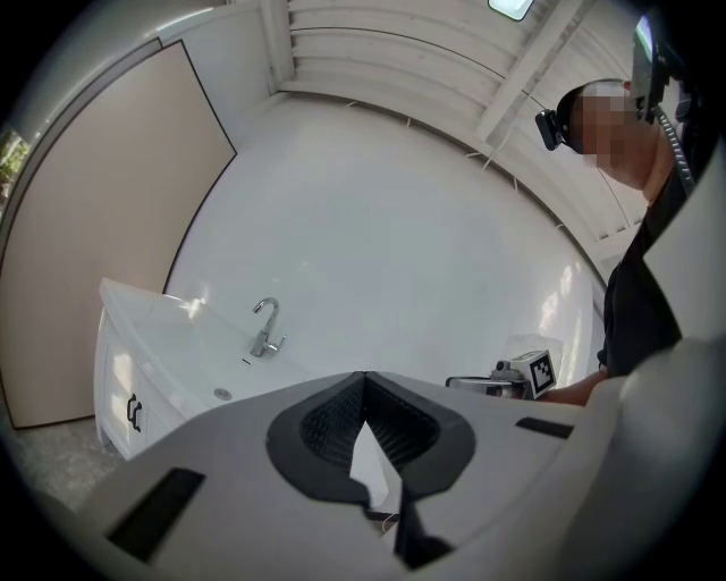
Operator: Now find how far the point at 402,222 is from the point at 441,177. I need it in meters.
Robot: 0.576
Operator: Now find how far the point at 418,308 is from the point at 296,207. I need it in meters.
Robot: 0.865
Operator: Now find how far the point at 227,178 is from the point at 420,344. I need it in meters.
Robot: 1.613
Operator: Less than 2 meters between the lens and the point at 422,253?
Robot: yes
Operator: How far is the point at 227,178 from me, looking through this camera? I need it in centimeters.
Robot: 87.4
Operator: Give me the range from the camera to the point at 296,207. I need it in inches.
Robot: 34.7
